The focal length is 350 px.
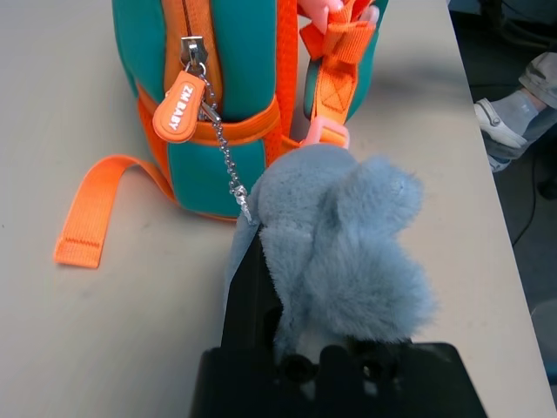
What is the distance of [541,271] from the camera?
1199mm

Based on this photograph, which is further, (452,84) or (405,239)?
(452,84)

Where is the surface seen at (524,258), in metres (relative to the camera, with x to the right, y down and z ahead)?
(0.877, 0.167, 1.222)

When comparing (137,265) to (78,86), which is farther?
(78,86)

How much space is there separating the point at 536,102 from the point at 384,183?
127.4 cm

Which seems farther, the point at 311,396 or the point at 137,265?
the point at 137,265

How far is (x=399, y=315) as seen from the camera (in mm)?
66

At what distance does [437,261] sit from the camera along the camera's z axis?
24.0cm

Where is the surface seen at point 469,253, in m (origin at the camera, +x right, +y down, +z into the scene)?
(0.136, 0.030, 0.245)

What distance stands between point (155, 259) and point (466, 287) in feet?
0.68

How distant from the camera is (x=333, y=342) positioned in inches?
2.94

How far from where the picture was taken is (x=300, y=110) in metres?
0.32

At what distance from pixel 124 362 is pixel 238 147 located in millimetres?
134

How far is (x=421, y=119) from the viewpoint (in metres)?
0.33

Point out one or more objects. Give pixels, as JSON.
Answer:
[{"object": "thin metal bead chain", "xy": [230, 165]}]

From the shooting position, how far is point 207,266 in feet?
0.74

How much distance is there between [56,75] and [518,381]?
42.7cm

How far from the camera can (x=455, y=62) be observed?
1.279ft
